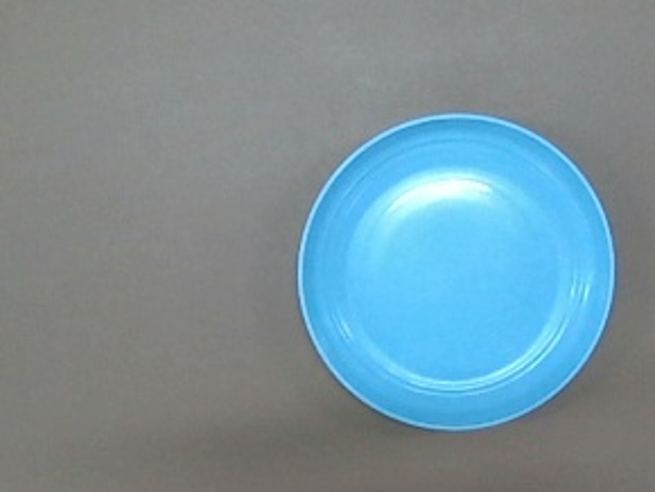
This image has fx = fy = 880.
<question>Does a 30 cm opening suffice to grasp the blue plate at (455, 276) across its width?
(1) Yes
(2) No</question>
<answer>1</answer>
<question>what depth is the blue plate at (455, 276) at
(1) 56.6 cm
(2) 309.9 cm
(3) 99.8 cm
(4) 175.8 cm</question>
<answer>1</answer>
